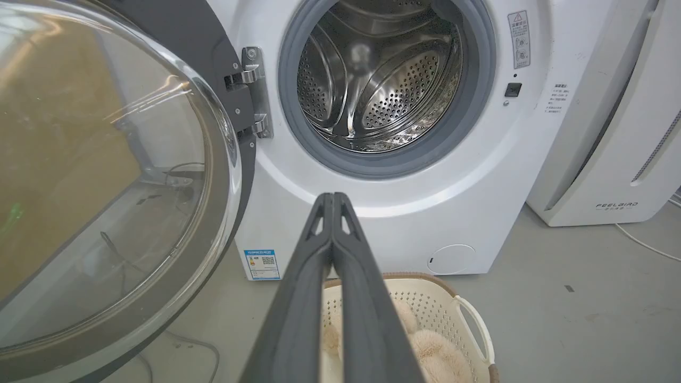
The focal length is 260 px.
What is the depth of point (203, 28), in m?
0.276
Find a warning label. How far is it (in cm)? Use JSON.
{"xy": [261, 258], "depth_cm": 59.3}
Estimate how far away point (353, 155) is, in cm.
50.0
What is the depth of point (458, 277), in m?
0.672
